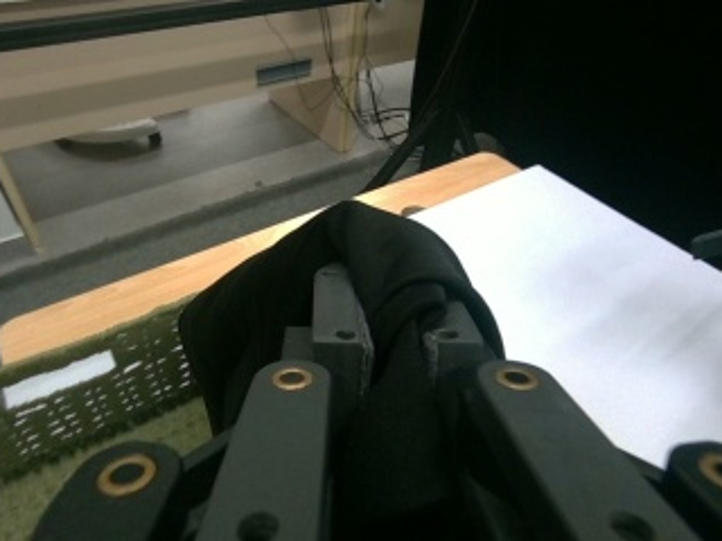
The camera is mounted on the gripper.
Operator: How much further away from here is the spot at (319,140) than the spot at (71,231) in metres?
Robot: Close to 0.54 m.
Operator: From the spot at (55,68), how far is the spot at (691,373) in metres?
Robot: About 1.52 m apart.
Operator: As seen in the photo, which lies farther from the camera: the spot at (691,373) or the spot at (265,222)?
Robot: The spot at (265,222) sits farther back.
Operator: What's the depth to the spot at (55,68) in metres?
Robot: Maybe 1.26 m.
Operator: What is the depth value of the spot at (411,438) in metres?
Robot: Close to 0.08 m.
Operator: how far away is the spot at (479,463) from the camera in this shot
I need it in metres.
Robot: I'd say 0.07 m.
